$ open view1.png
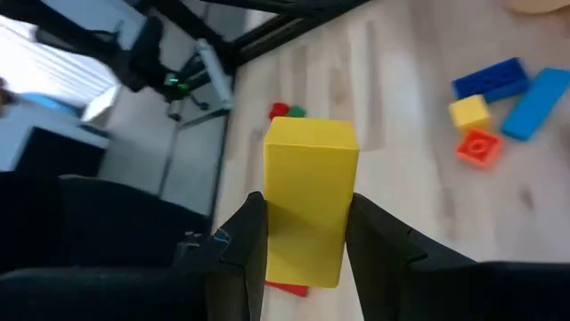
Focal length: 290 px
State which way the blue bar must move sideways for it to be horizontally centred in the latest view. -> Left.
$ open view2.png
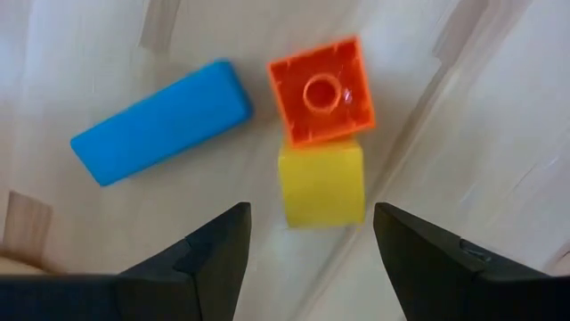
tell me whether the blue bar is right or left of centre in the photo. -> Left.
